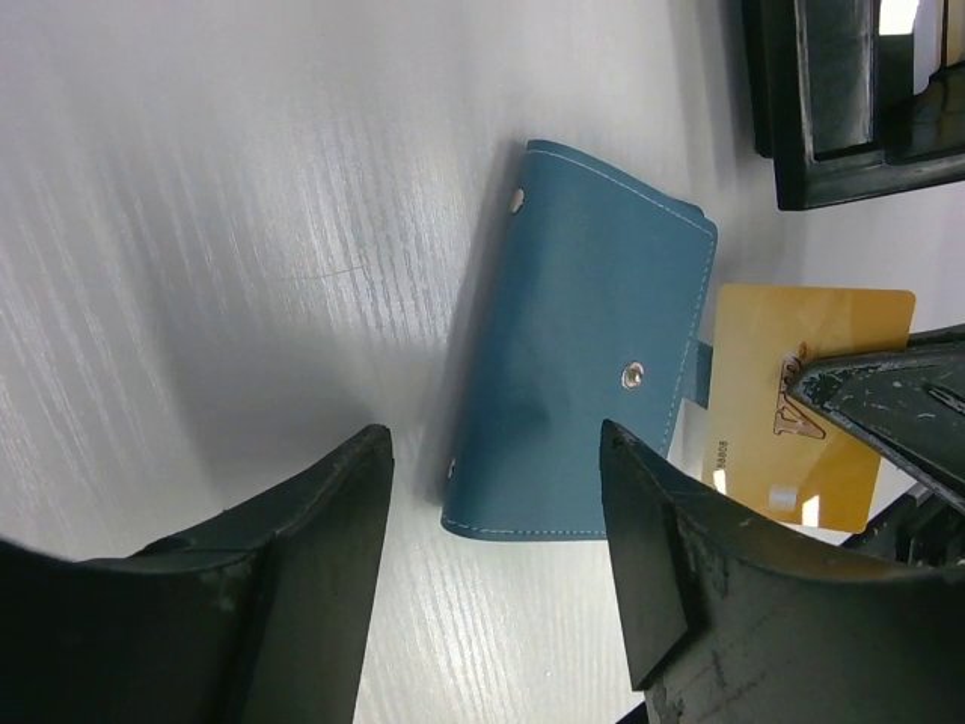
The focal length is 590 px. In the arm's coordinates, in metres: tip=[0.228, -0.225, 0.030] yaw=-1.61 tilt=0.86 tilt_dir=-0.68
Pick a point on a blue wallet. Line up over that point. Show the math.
Blue wallet: at (588, 334)
Spot straight below the gripper: (474, 428)
Error right in the picture ≈ 0.033 m
Error up in the picture ≈ 0.023 m
Picture right, in the arm's axes = (cos(yaw), sin(yaw)) = (cos(-1.61), sin(-1.61)) = (-0.039, -0.999)
Picture up, in the arm's axes = (-sin(yaw), cos(yaw)) = (0.999, -0.039)
Move = error right × picture right + error up × picture up = 0.033 × (-0.039, -0.999) + 0.023 × (0.999, -0.039) = (0.022, -0.034) m
Goal = tip + move = (0.228, -0.225) + (0.022, -0.034) = (0.250, -0.259) m
Length of the move = √(0.022² + (-0.034)²) = 0.040 m
Lined up before moving (within 0.02 m)? 0.040 ≥ 0.02, so no
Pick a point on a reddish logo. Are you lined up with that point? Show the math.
Reddish logo: at (792, 418)
Spot straight below the gripper: (474, 428)
Error right in the picture ≈ 0.101 m
Error up in the picture ≈ -0.008 m
Picture right, in the arm's axes = (cos(yaw), sin(yaw)) = (cos(-1.61), sin(-1.61)) = (-0.039, -0.999)
Picture up, in the arm's axes = (-sin(yaw), cos(yaw)) = (0.999, -0.039)
Move = error right × picture right + error up × picture up = 0.101 × (-0.039, -0.999) + (-0.008) × (0.999, -0.039) = (-0.012, -0.101) m
Goal = tip + move = (0.228, -0.225) + (-0.012, -0.101) = (0.216, -0.326) m
Length of the move = √((-0.012)² + (-0.101)²) = 0.102 m
Lined up (within 0.02 m)? 0.102 ≥ 0.02, so no
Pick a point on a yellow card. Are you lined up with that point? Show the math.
Yellow card: at (763, 355)
Spot straight below the gripper: (474, 428)
Error right in the picture ≈ 0.097 m
Error up in the picture ≈ 0.012 m
Picture right, in the arm's axes = (cos(yaw), sin(yaw)) = (cos(-1.61), sin(-1.61)) = (-0.039, -0.999)
Picture up, in the arm's axes = (-sin(yaw), cos(yaw)) = (0.999, -0.039)
Move = error right × picture right + error up × picture up = 0.097 × (-0.039, -0.999) + 0.012 × (0.999, -0.039) = (0.008, -0.097) m
Goal = tip + move = (0.228, -0.225) + (0.008, -0.097) = (0.236, -0.322) m
Length of the move = √(0.008² + (-0.097)²) = 0.097 m
Lined up (within 0.02 m)? 0.097 ≥ 0.02, so no
